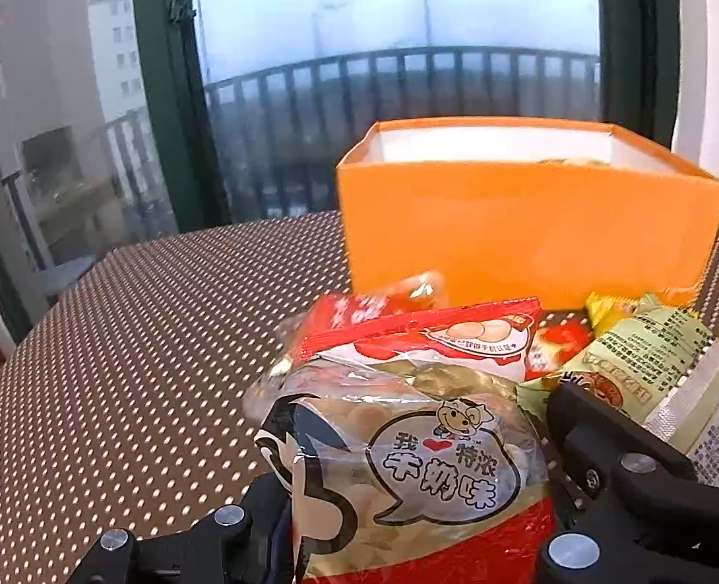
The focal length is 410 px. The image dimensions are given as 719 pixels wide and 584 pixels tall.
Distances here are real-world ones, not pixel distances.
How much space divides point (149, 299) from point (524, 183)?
38.3 centimetres

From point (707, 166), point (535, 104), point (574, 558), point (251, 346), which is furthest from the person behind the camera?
point (535, 104)

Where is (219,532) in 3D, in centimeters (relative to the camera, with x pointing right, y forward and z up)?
(-2.9, 6.6, -4.6)

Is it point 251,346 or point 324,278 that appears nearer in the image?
point 251,346

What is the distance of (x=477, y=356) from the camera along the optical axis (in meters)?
0.12

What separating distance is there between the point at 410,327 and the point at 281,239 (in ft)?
1.23

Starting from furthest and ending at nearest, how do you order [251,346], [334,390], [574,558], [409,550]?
[251,346]
[334,390]
[409,550]
[574,558]

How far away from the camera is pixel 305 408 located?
3.49 inches

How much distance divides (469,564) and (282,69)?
731mm

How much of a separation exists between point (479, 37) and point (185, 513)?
2.365 ft

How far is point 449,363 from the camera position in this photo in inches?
4.42

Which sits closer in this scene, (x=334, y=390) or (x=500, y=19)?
(x=334, y=390)

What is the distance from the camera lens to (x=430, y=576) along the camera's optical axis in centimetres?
5.9

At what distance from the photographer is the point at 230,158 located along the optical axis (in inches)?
28.26

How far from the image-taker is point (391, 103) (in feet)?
2.10

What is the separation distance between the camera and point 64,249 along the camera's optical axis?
95.0 centimetres

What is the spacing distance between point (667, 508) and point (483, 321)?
0.302 ft

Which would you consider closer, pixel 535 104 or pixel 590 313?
pixel 590 313

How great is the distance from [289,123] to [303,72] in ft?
0.32

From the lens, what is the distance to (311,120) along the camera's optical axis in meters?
0.67

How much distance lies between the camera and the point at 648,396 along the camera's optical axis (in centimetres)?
9.2

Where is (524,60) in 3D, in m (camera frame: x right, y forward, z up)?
(0.263, 0.566, 0.402)

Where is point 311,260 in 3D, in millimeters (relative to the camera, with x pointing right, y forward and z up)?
(-50, 419, 32)
